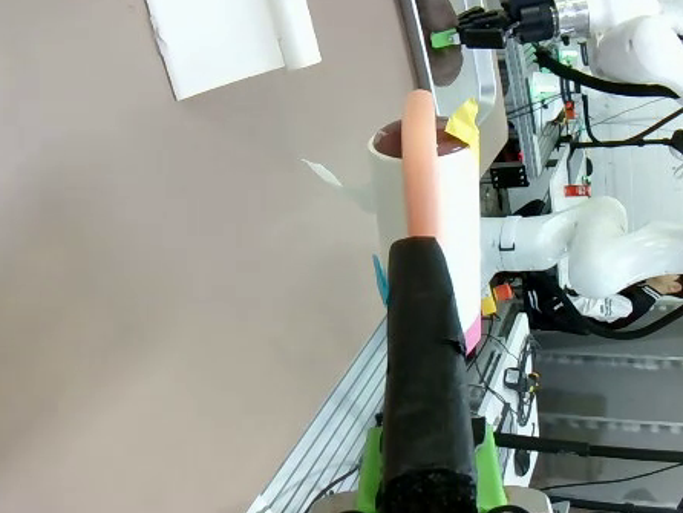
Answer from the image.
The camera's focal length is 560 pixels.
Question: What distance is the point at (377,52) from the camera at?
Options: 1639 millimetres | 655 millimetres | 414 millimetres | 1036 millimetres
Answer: 655 millimetres

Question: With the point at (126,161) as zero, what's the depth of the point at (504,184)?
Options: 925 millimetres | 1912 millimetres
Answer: 1912 millimetres

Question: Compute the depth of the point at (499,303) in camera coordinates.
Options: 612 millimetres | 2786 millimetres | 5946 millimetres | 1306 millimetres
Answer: 1306 millimetres

